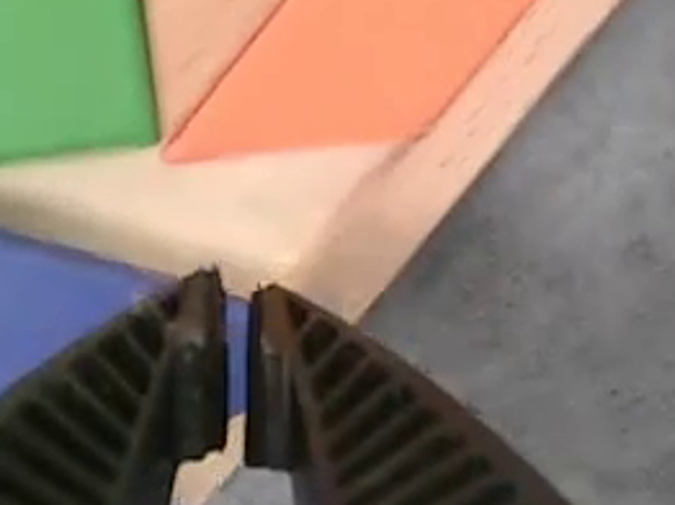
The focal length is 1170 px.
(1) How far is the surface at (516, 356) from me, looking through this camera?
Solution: Approx. 175 mm.
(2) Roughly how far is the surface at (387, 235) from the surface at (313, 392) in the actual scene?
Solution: Approx. 47 mm.
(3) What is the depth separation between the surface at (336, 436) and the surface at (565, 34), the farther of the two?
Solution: Approx. 48 mm.
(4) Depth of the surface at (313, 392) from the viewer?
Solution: Approx. 113 mm.
